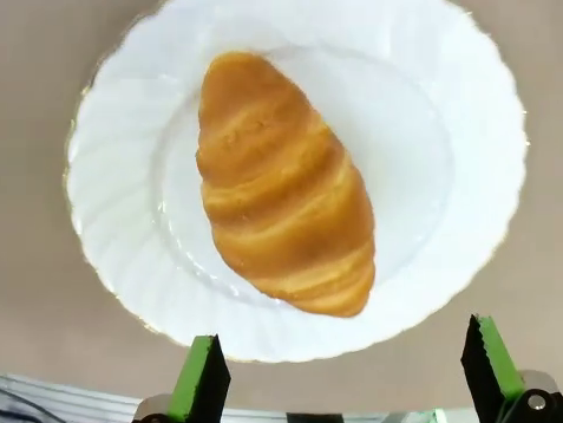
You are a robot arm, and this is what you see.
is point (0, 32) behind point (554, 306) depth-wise no
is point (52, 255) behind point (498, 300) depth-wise no
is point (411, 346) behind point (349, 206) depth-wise yes
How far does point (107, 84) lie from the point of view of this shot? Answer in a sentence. Along the camera's viewing axis, point (107, 84) is 154 millimetres out.
